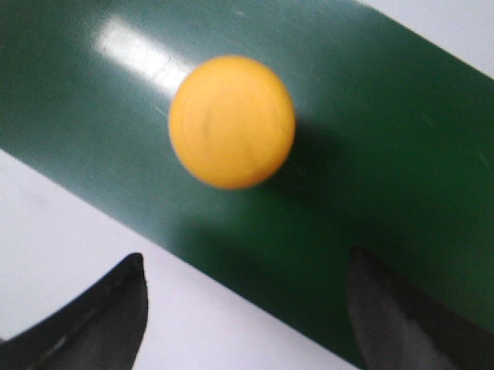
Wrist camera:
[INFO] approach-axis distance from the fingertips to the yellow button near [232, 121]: 1 cm
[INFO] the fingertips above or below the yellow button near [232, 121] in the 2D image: below
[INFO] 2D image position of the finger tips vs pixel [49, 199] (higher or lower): lower
